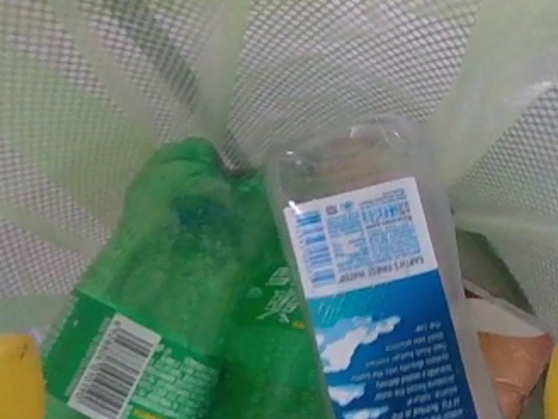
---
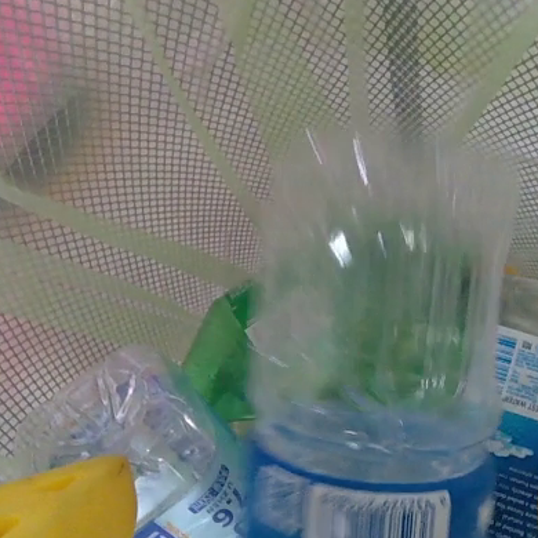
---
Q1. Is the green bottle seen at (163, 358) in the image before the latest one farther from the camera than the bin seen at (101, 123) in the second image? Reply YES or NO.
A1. YES

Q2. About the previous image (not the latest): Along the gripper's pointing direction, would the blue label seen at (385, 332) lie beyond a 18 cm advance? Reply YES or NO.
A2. NO

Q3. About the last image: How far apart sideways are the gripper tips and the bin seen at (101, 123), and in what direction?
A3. 7.5 cm left

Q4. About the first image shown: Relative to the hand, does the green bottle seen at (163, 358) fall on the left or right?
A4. left

